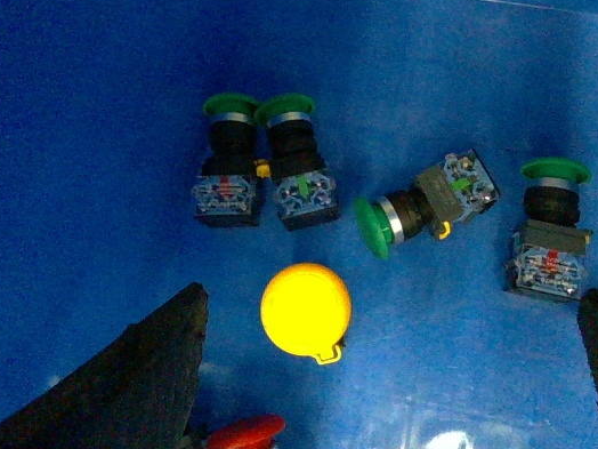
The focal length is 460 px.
1. How far off is the yellow button near (306, 310) from whoever took this picture? Measure in centimetres. Return JSON.
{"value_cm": 19.1}
2. open gripper how much for the yellow button near (306, 310)? Measure in centimetres. Return JSON.
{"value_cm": 3.9}
